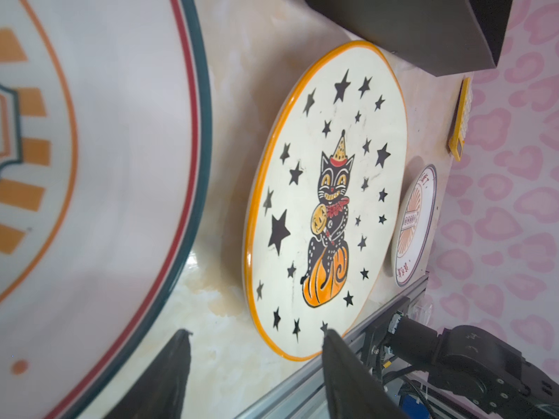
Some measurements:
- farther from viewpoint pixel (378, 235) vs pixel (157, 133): pixel (378, 235)
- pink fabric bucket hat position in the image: Can't see any pink fabric bucket hat
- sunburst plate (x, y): (73, 182)
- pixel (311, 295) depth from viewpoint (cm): 20
